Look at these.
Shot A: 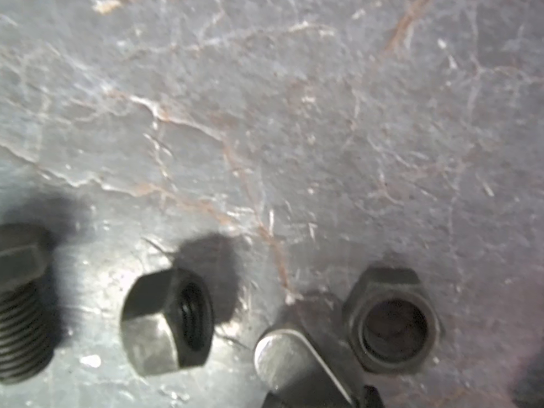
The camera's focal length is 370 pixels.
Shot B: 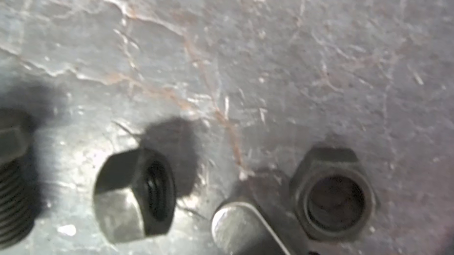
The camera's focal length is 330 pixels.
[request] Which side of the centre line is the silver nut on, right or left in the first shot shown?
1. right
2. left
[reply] 2.
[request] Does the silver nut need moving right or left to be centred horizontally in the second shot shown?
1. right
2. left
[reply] 1.
